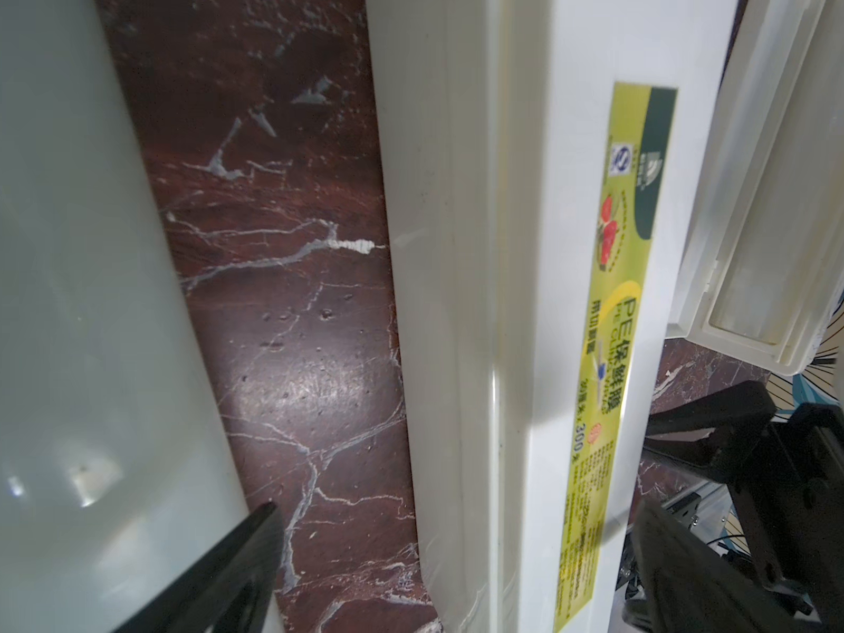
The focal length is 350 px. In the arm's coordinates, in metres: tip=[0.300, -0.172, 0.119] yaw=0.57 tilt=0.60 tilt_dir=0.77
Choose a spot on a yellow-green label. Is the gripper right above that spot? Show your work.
Yellow-green label: pixel (642, 104)
Where the gripper would land: (342, 362)
Error right in the picture: about 0.058 m
Error up in the picture: about 0.096 m
Picture right, in the arm's axes = (cos(yaw), sin(yaw)) = (cos(0.57), sin(0.57)) = (0.842, 0.540)
Picture up, in the arm's axes = (-sin(yaw), cos(yaw)) = (-0.540, 0.842)
Move = error right * picture right + error up * picture up = 0.058 * (0.842, 0.540) + 0.096 * (-0.540, 0.842) = (-0.003, 0.112) m
Goal = tip + move = (0.300, -0.172) + (-0.003, 0.112) = (0.297, -0.060) m
Length of the move = sqrt((-0.003)^2 + 0.112^2) = 0.112 m
Lined up (within 0.02 m)? 0.112 >= 0.02, so no
